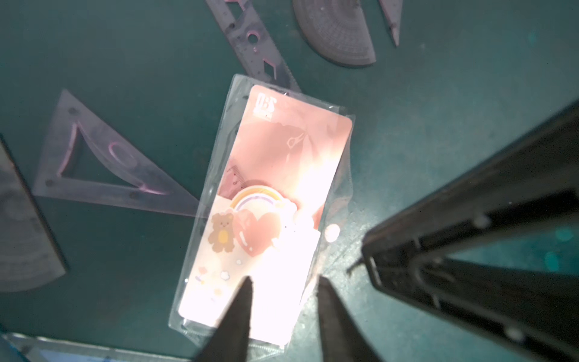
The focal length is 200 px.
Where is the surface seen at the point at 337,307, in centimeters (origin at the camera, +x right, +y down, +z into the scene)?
(1.8, 4.5, 7.4)

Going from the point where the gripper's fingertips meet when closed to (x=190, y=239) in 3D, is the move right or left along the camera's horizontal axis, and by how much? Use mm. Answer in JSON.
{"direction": "left", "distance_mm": 67}

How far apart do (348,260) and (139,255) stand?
0.147 meters

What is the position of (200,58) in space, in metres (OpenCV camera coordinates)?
(-0.064, -0.081, 0.148)

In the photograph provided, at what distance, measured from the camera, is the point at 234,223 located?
0.453ft

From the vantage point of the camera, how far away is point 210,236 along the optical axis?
5.38 inches

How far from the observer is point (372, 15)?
0.553ft

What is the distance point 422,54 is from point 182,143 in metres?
0.205

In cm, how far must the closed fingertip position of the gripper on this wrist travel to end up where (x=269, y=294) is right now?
5.3

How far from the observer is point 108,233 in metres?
0.134

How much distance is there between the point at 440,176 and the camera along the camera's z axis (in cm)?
16.7

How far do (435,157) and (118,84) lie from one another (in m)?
0.245

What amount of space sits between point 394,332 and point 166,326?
16.5 centimetres

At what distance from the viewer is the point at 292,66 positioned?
15.7 centimetres

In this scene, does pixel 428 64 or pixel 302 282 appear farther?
pixel 428 64

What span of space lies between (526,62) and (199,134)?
294 mm

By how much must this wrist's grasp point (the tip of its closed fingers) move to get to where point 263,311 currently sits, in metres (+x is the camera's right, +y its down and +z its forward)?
(-0.016, 0.037, 0.044)

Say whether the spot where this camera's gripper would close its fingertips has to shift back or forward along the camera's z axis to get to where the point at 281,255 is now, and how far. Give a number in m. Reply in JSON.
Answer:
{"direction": "forward", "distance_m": 0.046}

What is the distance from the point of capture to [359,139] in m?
0.160

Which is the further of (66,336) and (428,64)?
(428,64)

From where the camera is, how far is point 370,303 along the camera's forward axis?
154 millimetres

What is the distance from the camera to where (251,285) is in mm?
90

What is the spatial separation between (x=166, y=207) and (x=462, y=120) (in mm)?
245

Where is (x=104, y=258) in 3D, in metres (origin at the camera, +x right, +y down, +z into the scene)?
(-0.120, 0.050, 0.133)
